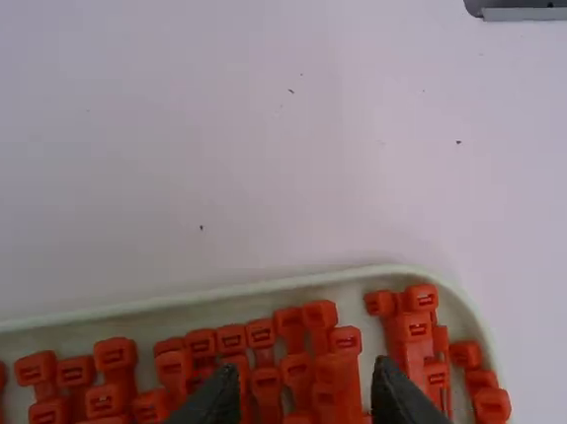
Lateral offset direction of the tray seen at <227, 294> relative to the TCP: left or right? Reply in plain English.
My answer: left.

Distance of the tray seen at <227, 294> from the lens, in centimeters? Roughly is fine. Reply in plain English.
The camera is 12 centimetres from the tray seen at <227, 294>.

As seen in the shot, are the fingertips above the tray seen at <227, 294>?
No.

